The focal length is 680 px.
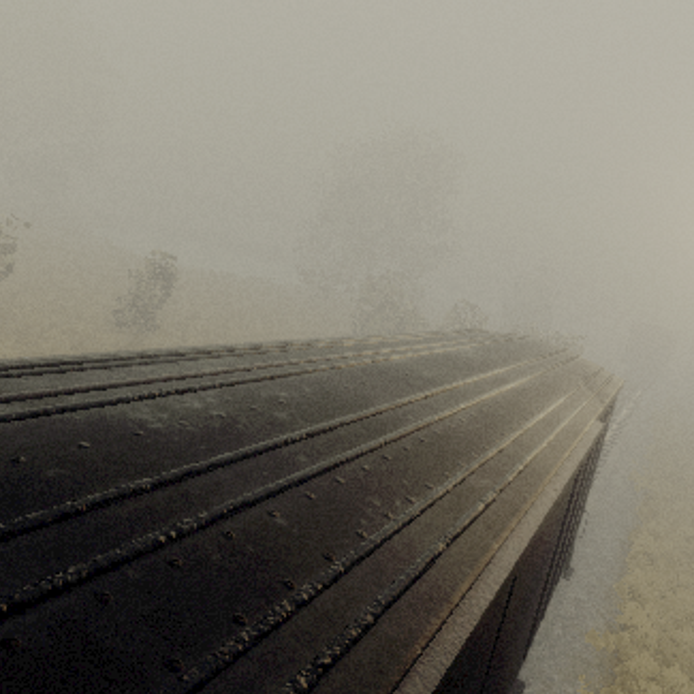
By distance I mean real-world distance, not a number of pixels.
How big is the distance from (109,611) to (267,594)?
2.00ft

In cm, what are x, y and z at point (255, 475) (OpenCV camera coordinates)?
(-44, 63, 371)

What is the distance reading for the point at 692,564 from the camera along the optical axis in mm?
19026

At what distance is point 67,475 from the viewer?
3.14 meters

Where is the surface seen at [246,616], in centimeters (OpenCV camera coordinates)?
(-34, 95, 271)

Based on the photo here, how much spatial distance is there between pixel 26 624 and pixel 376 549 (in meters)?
1.62

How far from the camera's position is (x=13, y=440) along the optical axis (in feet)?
10.9

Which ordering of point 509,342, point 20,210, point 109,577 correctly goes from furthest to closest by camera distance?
point 20,210, point 509,342, point 109,577

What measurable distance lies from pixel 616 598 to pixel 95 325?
68.3 ft

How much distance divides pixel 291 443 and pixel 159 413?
76 cm

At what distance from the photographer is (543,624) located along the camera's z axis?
13.7 meters

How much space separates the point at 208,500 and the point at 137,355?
277 cm

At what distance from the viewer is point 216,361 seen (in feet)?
19.7

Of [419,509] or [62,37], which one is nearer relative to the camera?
[419,509]

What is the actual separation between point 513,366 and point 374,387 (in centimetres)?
399

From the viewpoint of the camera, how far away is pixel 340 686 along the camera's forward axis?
8.50ft

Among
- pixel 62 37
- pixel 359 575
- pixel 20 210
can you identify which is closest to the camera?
pixel 359 575

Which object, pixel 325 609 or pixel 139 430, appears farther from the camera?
pixel 139 430

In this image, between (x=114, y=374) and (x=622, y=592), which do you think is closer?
(x=114, y=374)
